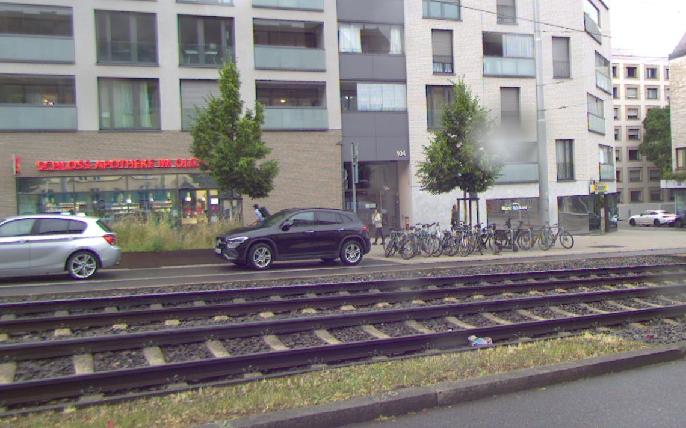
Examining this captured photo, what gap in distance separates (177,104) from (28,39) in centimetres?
638

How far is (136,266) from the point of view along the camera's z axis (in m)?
17.1

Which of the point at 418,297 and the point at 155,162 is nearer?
the point at 418,297

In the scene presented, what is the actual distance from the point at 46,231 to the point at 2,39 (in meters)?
16.3

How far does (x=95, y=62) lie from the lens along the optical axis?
88.6 ft

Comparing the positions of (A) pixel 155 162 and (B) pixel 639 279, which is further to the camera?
(A) pixel 155 162

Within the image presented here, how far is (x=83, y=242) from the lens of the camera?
14074mm

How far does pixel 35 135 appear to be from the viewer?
26.5 metres

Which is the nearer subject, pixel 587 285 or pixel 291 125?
pixel 587 285

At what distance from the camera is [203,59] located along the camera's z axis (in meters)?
28.3

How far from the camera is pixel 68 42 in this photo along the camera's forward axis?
2672cm

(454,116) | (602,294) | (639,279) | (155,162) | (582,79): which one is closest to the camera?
(602,294)

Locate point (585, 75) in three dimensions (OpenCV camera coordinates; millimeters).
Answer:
(14697, -8055, 34485)

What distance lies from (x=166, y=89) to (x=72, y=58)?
3957 millimetres

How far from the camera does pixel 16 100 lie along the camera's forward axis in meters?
26.2

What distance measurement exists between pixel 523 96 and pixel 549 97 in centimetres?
178

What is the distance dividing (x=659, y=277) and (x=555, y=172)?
861 inches

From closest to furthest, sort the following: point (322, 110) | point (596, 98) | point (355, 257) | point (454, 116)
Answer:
point (355, 257), point (454, 116), point (322, 110), point (596, 98)

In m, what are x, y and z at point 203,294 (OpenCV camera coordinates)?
(-2.29, 1.28, 10.09)

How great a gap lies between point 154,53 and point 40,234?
15.9 metres

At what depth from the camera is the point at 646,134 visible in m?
74.0

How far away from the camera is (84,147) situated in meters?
27.0

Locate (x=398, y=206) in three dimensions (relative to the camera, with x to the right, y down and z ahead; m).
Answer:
(3.11, -0.39, 32.62)
